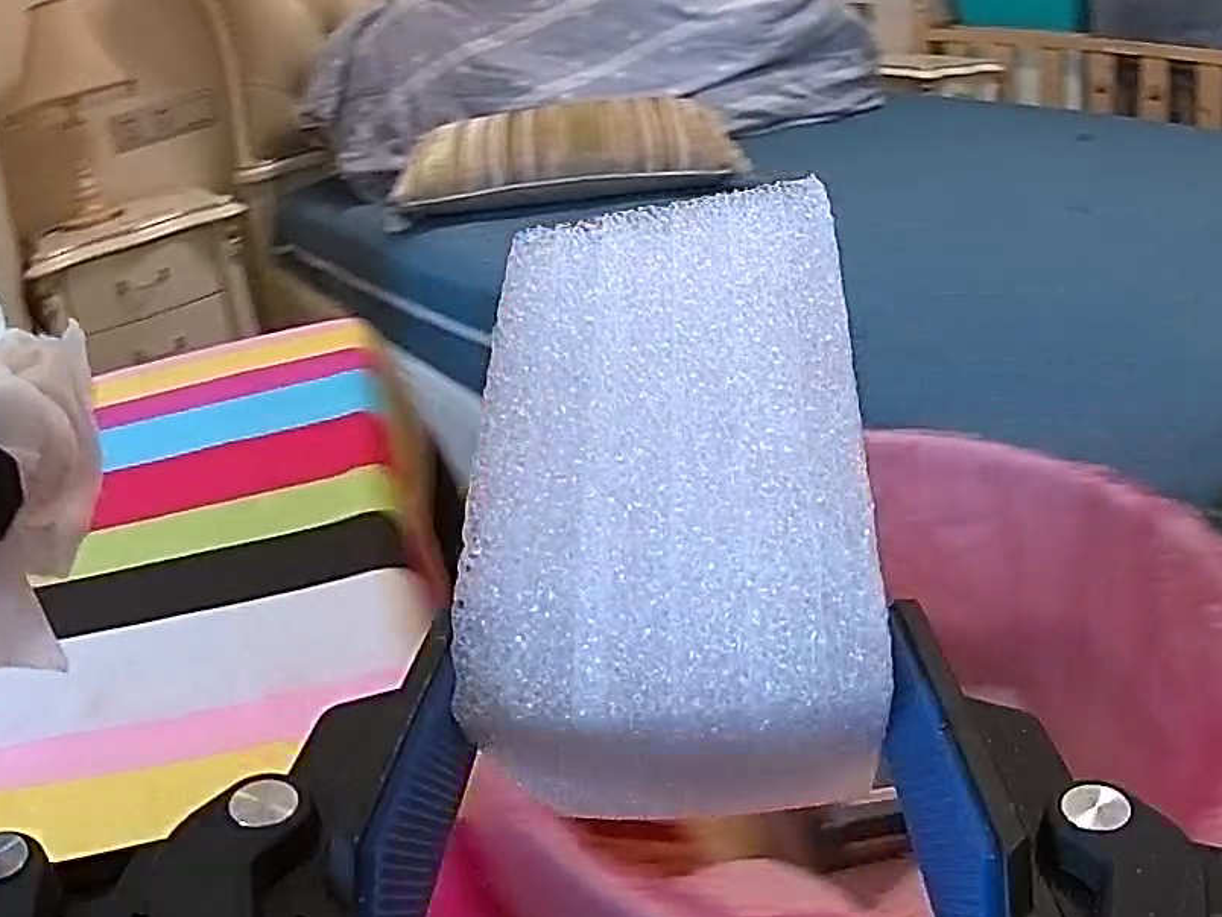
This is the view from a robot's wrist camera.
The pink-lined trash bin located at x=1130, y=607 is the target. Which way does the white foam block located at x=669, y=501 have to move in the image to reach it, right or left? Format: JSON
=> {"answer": "right"}
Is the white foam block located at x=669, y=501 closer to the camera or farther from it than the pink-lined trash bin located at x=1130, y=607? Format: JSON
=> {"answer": "closer"}
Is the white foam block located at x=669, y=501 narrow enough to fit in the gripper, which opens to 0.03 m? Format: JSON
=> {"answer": false}
